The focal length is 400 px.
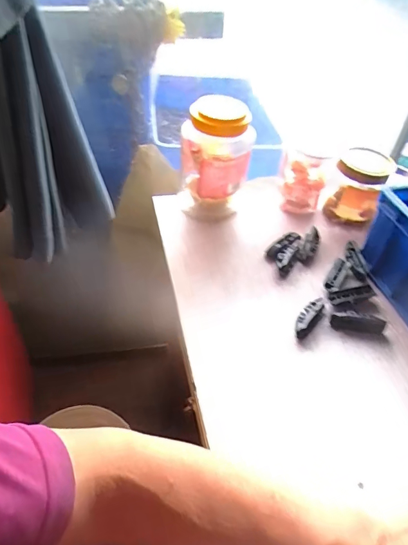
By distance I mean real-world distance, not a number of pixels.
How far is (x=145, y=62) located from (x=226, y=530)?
0.849 meters

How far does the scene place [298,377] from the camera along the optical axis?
1.532 ft

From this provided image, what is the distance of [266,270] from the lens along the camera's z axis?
0.591 m

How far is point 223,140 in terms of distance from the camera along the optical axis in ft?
1.883

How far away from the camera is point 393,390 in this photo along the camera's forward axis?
1.533 ft

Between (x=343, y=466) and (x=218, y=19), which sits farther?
(x=218, y=19)

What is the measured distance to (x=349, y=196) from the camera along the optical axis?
2.106 ft

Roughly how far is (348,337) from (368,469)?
0.521 ft

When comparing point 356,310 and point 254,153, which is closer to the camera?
point 356,310

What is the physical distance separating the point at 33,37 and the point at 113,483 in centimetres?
51.5

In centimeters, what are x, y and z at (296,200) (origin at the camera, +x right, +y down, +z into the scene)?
(15.5, -12.0, 66.3)

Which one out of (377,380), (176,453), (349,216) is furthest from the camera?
(349,216)

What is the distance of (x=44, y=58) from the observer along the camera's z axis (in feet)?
1.754

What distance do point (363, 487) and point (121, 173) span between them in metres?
0.873

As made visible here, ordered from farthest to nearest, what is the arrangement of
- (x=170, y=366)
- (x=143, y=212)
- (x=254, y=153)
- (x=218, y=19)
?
(x=170, y=366)
(x=143, y=212)
(x=254, y=153)
(x=218, y=19)

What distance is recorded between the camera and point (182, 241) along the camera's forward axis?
0.634 metres

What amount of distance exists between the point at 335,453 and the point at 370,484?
0.041m

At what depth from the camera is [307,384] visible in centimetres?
46.2

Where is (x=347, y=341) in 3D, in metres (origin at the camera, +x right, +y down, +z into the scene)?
(0.183, 0.088, 0.504)

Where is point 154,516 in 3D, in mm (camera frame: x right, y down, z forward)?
(-35, 175, 283)

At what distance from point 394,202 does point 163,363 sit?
97.4cm

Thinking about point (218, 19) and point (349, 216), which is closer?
point (349, 216)

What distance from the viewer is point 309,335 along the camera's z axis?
50.3 cm
